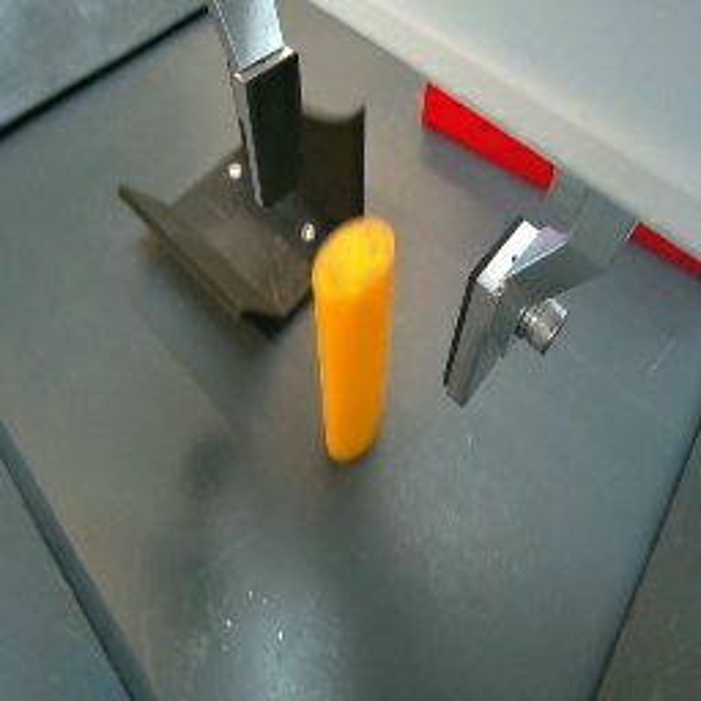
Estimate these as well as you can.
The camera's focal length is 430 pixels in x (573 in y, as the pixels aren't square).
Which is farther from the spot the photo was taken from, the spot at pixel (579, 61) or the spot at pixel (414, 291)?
The spot at pixel (414, 291)

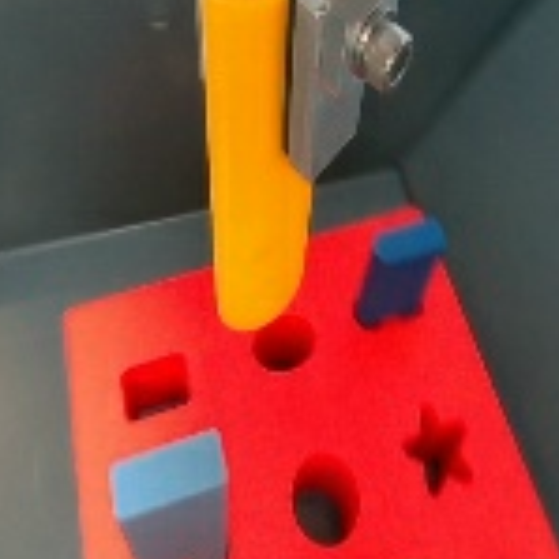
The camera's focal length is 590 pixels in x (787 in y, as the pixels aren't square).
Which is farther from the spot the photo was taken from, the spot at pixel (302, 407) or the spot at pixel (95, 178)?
The spot at pixel (95, 178)

